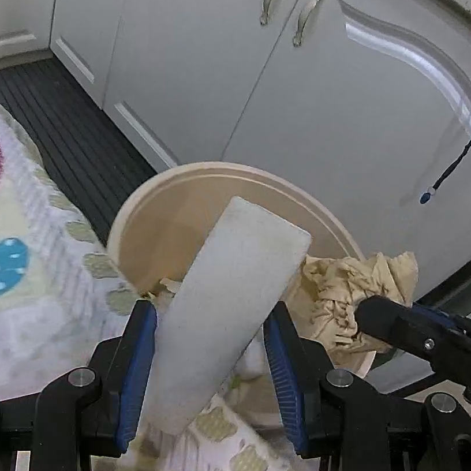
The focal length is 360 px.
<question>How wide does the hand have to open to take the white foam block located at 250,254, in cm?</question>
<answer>2.8 cm.</answer>
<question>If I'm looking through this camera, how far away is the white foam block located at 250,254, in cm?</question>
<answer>10.8 cm.</answer>
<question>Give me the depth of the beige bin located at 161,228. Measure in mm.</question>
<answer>382 mm.</answer>
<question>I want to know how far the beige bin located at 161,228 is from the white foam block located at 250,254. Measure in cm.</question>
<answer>28.2 cm.</answer>
